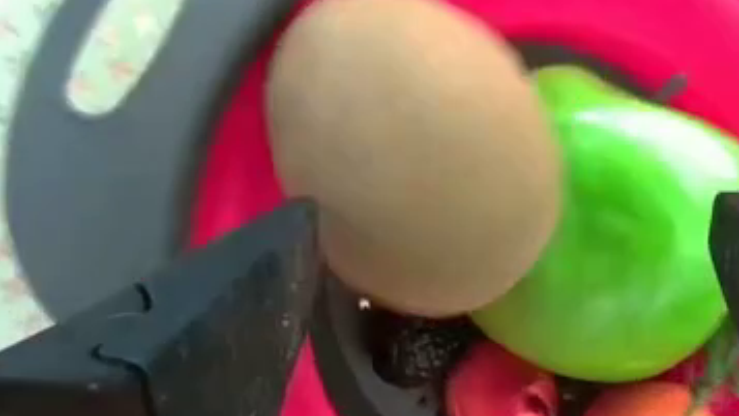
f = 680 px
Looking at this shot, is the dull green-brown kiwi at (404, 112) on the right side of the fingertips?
No.
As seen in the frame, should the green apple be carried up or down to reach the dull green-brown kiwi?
Up.
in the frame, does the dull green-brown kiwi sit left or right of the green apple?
Left.
